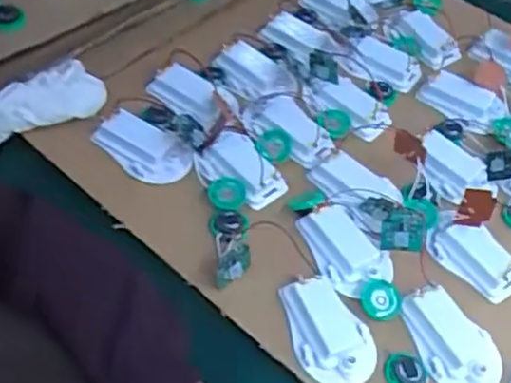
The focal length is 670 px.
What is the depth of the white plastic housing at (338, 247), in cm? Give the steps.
Edge pixels: (321, 209), (391, 282)
Real span ≈ 7.6 cm
Apparent span = √((391 - 321)² + (282 - 209)²) = 101 px
Distance = focal length × real span / apparent span = 670 × 7.6 / 101 = 50.4 cm
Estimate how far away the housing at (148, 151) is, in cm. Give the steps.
Edge pixels: (97, 127), (187, 174)
Real span ≈ 8.0 cm
Apparent span = √((187 - 97)² + (174 - 127)²) = 102 px
Distance = focal length × real span / apparent span = 670 × 8.0 / 102 = 52.5 cm
